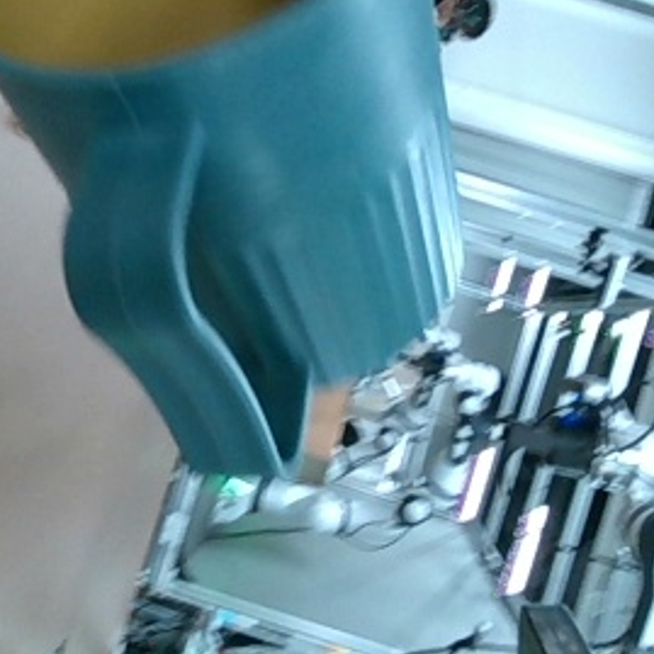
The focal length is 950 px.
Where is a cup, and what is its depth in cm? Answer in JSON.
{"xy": [224, 79], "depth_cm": 14.5}
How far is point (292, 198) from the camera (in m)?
0.163
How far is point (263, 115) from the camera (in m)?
0.151
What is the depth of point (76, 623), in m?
1.443
